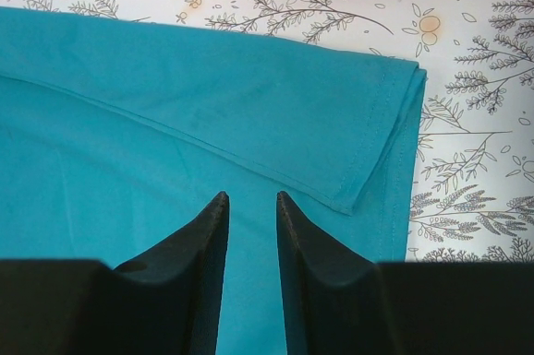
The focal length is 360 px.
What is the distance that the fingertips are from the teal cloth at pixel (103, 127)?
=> 21.0cm.
